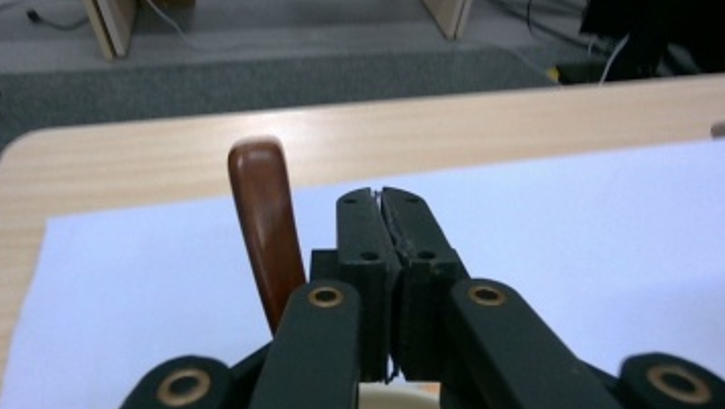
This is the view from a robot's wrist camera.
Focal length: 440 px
- Camera distance of the spoon handle @ (267,220) in mm?
= 91
- Camera distance of the spot at pixel (457,267) in mm?
= 81
- Camera distance of the spot at pixel (396,47) in mm?
= 1610
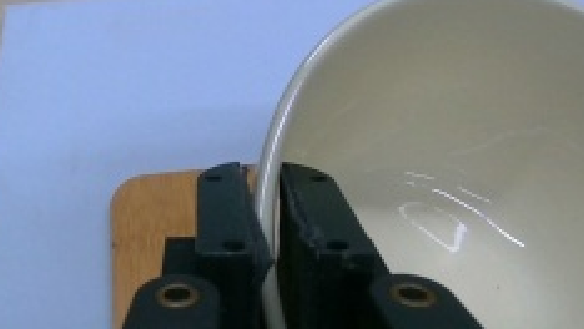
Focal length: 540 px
- Camera distance of the coaster @ (150,233) in mm?
= 186
- Camera distance of the bowl @ (497,180) in mm?
= 155
- Camera distance of the spot at pixel (73,81) in mm?
= 233
